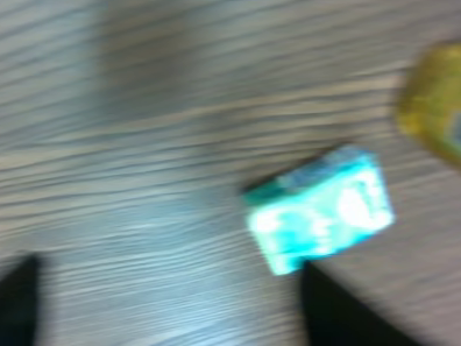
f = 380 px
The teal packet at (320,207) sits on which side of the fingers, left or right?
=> Right, no doubt.
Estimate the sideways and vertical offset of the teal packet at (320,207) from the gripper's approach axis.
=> It's 7.6 centimeters right and 5.1 centimeters down in the gripper's frame.
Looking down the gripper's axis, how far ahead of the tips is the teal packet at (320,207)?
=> 9.9 centimeters more.
